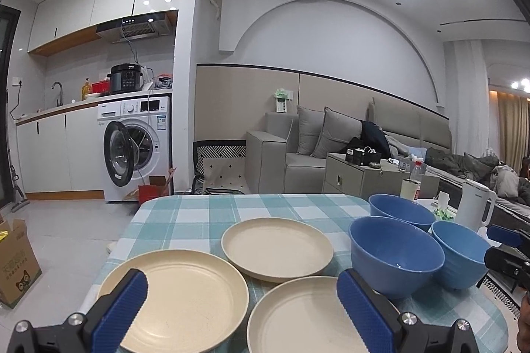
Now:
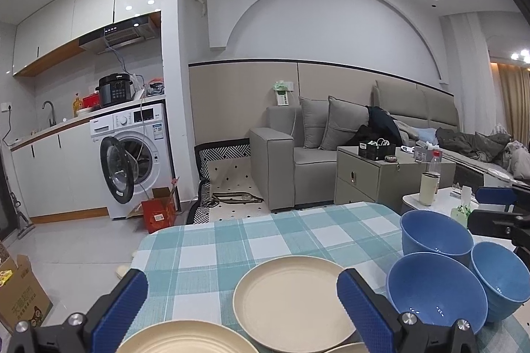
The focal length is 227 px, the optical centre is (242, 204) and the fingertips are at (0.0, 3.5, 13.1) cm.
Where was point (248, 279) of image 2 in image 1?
[235, 229]
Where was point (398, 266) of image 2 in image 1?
[360, 225]
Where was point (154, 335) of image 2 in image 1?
[150, 261]
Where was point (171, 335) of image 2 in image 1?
[165, 263]
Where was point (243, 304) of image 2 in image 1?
[230, 247]
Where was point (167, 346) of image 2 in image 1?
[161, 271]
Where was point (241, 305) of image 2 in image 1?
[227, 246]
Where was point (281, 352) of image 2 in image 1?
[258, 279]
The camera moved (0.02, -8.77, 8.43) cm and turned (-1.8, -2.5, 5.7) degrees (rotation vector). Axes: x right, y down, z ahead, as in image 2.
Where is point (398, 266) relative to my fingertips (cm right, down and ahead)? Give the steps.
Match in image 1: (360, 225)
Lens distortion: too large to triangulate
Depth by eye ≈ 25.4 cm
Right of the camera ≈ 21.8 cm
Down from the camera ≈ 8.7 cm
From the fingertips = (right, down, depth) − fingertips = (21.8, 8.7, 25.4) − (0.0, 3.5, 13.1) = (21.8, 5.2, 12.3) cm
If I closed now, would that point be between the fingertips? no
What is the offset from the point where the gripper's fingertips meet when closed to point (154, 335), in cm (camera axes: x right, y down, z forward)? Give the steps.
Match in image 1: (150, 261)
Lens distortion: too large to triangulate
Depth by eye ≈ 25.5 cm
Right of the camera ≈ -12.1 cm
Down from the camera ≈ 18.0 cm
From the fingertips = (right, down, depth) − fingertips = (-12.1, 18.0, 25.5) − (0.0, 3.5, 13.1) = (-12.1, 14.5, 12.4) cm
If I closed now, would that point be between the fingertips? no
